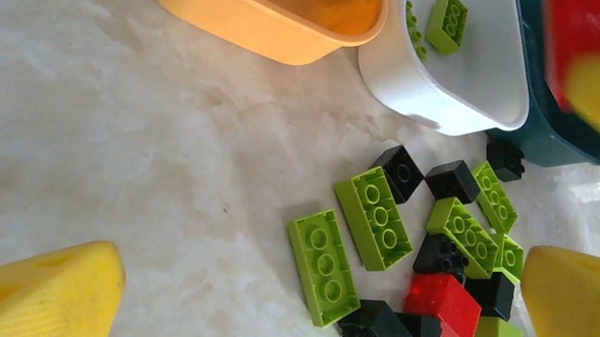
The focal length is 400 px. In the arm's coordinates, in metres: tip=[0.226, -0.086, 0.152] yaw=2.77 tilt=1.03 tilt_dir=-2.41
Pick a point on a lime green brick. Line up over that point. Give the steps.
Lime green brick: at (316, 237)
Spot straight below the gripper: (151, 278)
Offset right in the picture ≈ 0.094 m
Offset up in the picture ≈ 0.026 m
Picture right, in the arm's axes = (cos(yaw), sin(yaw)) = (cos(2.77), sin(2.77)) = (-0.932, 0.363)
Picture up, in the arm's axes = (-sin(yaw), cos(yaw)) = (-0.363, -0.932)
Move = offset right × picture right + offset up × picture up = 0.094 × (-0.932, 0.363) + 0.026 × (-0.363, -0.932) = (-0.097, 0.010) m
Goal = tip + move = (0.226, -0.086) + (-0.097, 0.010) = (0.129, -0.076) m
Length of the move = √((-0.097)² + 0.010²) = 0.098 m
Lined up before the move (within 0.02 m)? 0.098 ≥ 0.02, so no
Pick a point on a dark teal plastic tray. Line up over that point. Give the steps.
Dark teal plastic tray: at (553, 137)
Spot straight below the gripper: (151, 278)
Offset right in the picture ≈ 0.324 m
Offset up in the picture ≈ 0.127 m
Picture right, in the arm's axes = (cos(yaw), sin(yaw)) = (cos(2.77), sin(2.77)) = (-0.932, 0.363)
Picture up, in the arm's axes = (-sin(yaw), cos(yaw)) = (-0.363, -0.932)
Move = offset right × picture right + offset up × picture up = 0.324 × (-0.932, 0.363) + 0.127 × (-0.363, -0.932) = (-0.348, -0.001) m
Goal = tip + move = (0.226, -0.086) + (-0.348, -0.001) = (-0.122, -0.087) m
Length of the move = √((-0.348)² + (-0.001)²) = 0.348 m
Lined up before the move (within 0.02 m)? 0.348 ≥ 0.02, so no
